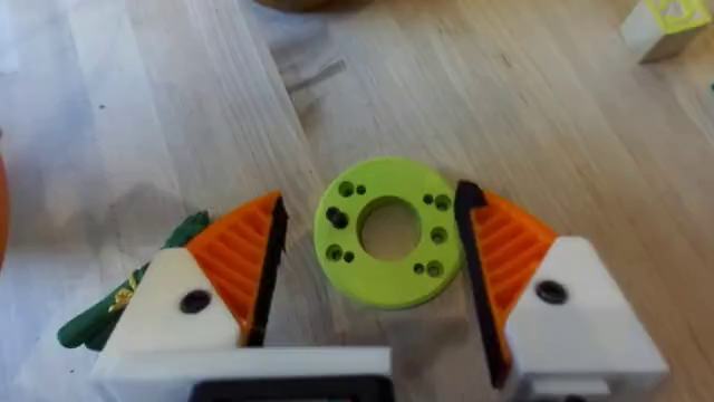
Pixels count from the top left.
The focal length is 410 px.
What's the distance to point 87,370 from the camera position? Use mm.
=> About 247 mm
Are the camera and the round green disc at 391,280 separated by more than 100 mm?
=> Yes
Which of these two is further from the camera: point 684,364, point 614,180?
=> Point 614,180
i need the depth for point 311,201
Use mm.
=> About 273 mm
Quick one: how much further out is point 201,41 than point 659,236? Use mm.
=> About 65 mm
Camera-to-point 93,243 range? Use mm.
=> About 273 mm
